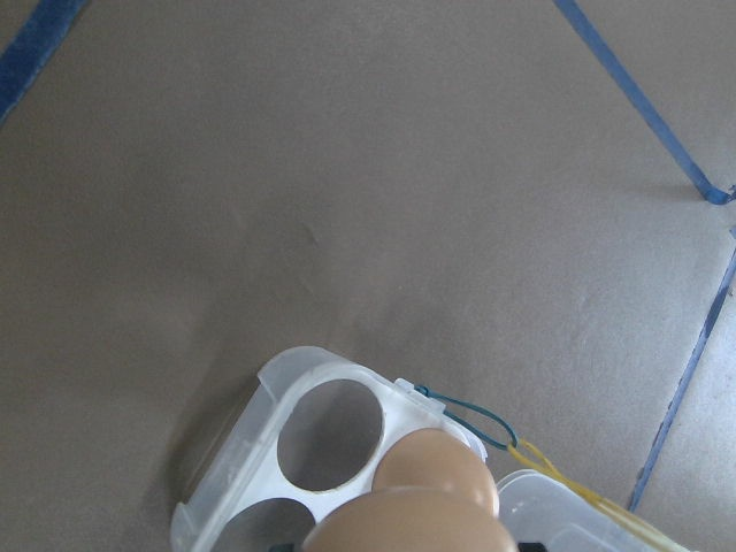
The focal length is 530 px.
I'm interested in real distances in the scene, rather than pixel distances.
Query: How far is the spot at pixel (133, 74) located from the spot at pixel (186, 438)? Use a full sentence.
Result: A straight line from the spot at pixel (133, 74) to the spot at pixel (186, 438) would be 127 millimeters long.
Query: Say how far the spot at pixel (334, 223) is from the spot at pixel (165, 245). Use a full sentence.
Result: The distance separating the spot at pixel (334, 223) and the spot at pixel (165, 245) is roughly 65 millimeters.
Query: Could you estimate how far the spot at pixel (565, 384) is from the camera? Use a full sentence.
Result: The distance from the camera to the spot at pixel (565, 384) is 303 millimeters.
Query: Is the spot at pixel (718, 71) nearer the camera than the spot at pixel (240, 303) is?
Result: No
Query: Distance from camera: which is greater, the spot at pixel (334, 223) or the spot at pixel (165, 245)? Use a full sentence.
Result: Comparing the spot at pixel (334, 223) with the spot at pixel (165, 245), the object at greater depth is the spot at pixel (334, 223).
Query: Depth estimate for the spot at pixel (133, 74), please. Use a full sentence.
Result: Seen from the camera, the spot at pixel (133, 74) lies at a depth of 172 millimeters.
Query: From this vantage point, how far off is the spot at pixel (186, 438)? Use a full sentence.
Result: The depth of the spot at pixel (186, 438) is 196 millimeters.
